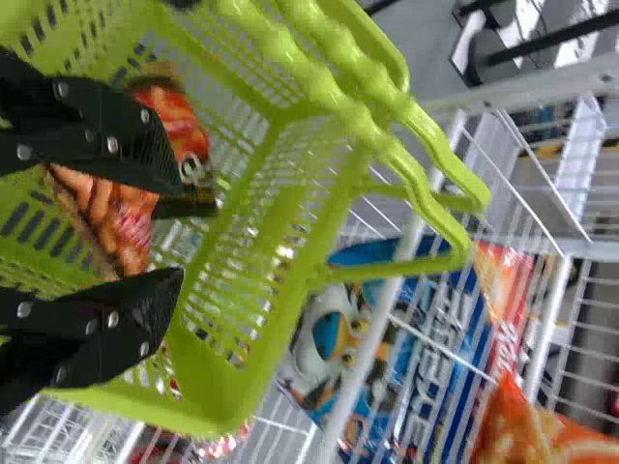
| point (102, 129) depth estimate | 12.2 cm |
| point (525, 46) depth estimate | 184.5 cm |
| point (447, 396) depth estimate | 38.7 cm |
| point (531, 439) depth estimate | 30.4 cm |
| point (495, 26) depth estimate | 202.0 cm |
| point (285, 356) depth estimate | 47.7 cm |
